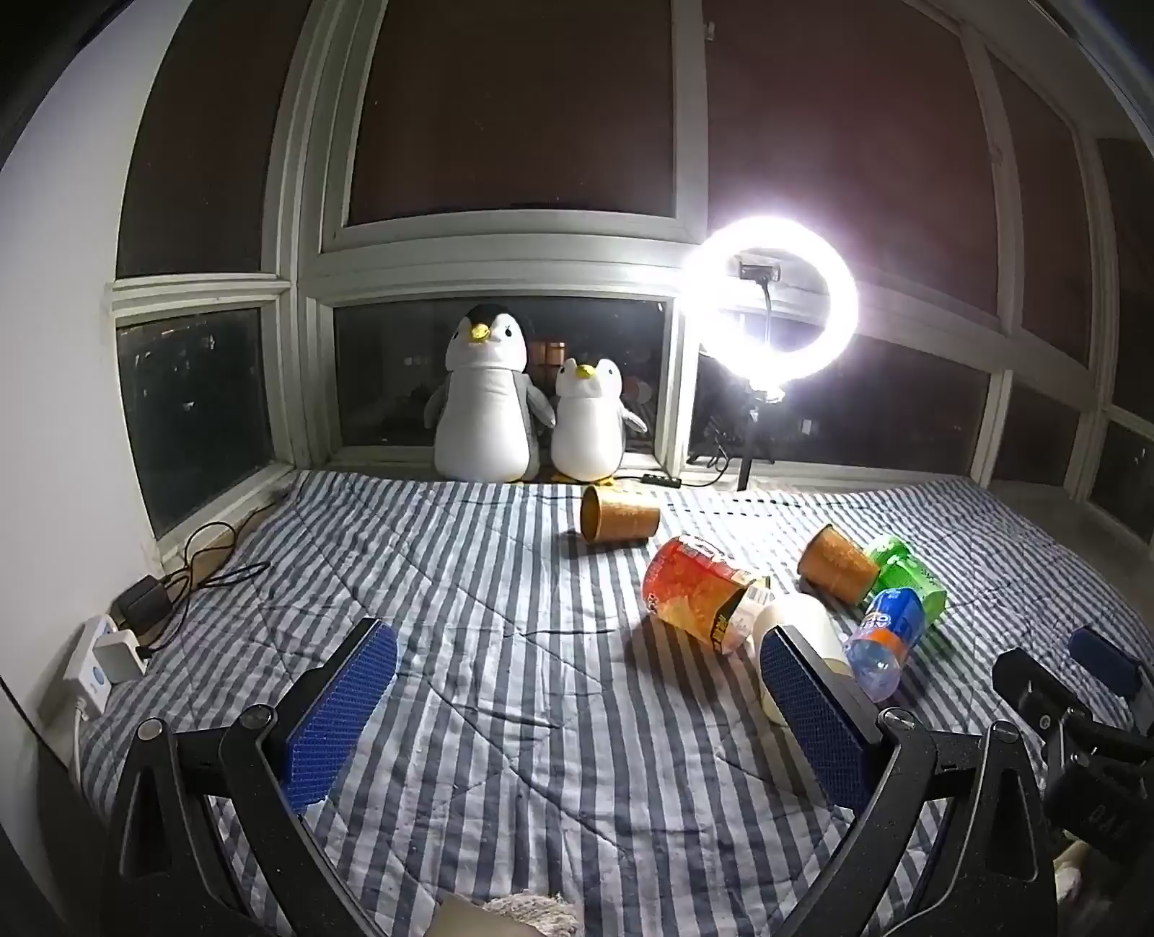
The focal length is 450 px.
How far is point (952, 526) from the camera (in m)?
0.583
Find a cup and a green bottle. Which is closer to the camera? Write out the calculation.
Cup: pixel (614, 515), depth ≈ 52.9 cm
Green bottle: pixel (903, 571), depth ≈ 39.9 cm
Comparison: 39.9 < 52.9
Answer: green bottle
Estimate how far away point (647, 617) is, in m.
0.426
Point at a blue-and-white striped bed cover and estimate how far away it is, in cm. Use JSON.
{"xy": [550, 743], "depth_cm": 28.3}
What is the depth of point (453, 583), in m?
0.464
